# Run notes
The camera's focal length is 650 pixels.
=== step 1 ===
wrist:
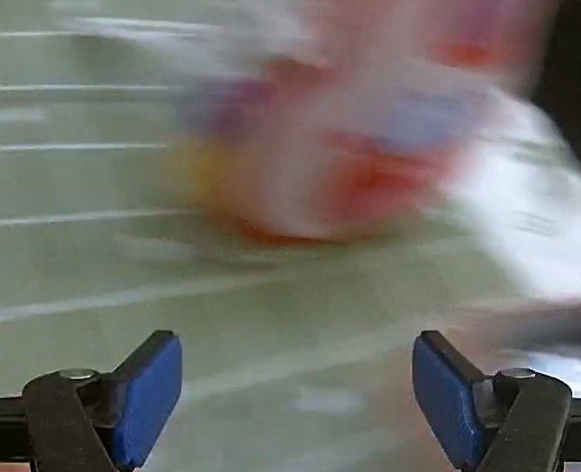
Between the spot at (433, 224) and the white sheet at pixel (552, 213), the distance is 13 cm.
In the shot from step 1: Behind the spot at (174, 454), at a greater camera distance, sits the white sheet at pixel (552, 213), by 23 cm.
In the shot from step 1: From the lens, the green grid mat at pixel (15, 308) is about 25 cm away.
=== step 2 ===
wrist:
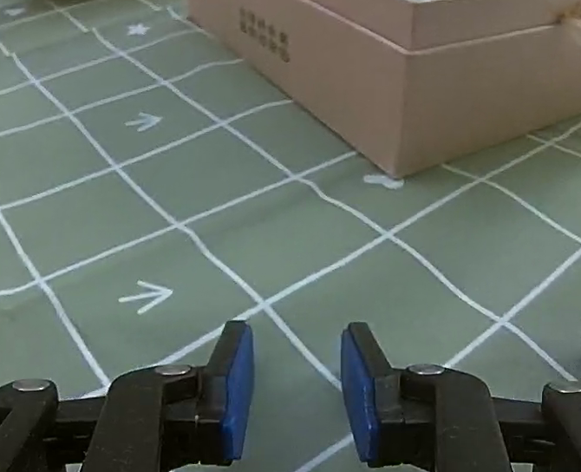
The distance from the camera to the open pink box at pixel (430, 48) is 21 cm.
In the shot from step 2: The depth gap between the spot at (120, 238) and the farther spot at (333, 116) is 5 cm.
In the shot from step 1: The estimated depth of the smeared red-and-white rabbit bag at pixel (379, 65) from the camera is 25 cm.
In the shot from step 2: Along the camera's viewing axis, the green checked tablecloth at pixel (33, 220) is 21 cm out.
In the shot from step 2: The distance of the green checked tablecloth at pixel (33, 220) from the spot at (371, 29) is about 14 cm.
